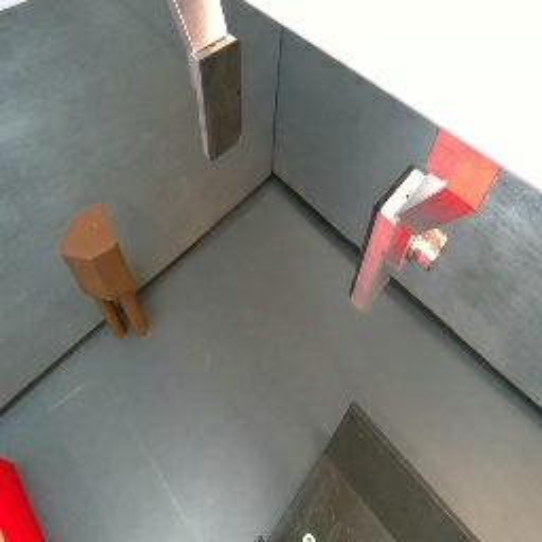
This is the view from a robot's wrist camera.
**How far from the camera would you say the point at (140,240) is? Use inches.**
13 inches.

**Camera distance of the point at (100,428)? Use inches.**
11 inches.

**If I'm looking through this camera, how far away is the point at (151,295)? Use inches.**
13 inches.

**In this picture, how far from the camera is the point at (195,354)? Use inches.**
12 inches.

**So how far away from us is the point at (185,185) in this picture? Use inches.**
14 inches.

**Less than 6.1 inches from the camera: is that where the point at (369,354) is?**
No.

